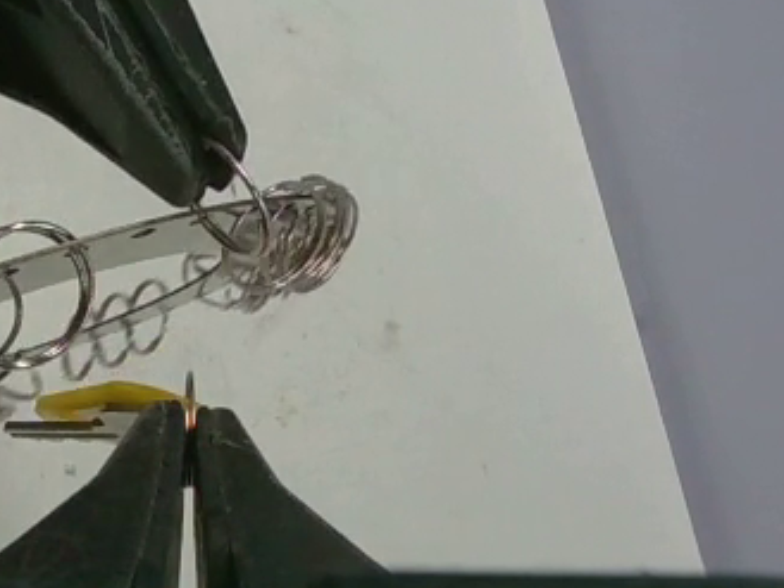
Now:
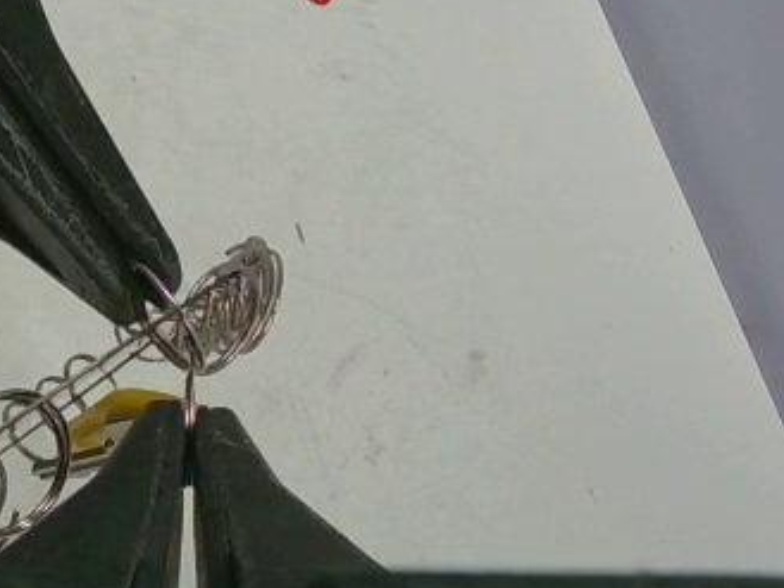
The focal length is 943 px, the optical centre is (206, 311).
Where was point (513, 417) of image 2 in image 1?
[420, 390]
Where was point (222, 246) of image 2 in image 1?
hidden
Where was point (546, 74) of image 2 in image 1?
[484, 53]
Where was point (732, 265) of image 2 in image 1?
[634, 261]
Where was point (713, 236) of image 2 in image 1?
[620, 232]
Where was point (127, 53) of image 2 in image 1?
out of view
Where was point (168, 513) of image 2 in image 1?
on the gripper
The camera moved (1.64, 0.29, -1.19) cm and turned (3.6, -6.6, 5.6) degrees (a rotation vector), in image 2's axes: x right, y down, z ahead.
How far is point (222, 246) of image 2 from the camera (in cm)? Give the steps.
In image 1: hidden, so can't triangulate
Estimated depth ≈ 49.8 cm
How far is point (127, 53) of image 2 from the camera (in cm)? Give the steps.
In image 1: out of view, so can't triangulate
Estimated depth ≈ 51.9 cm
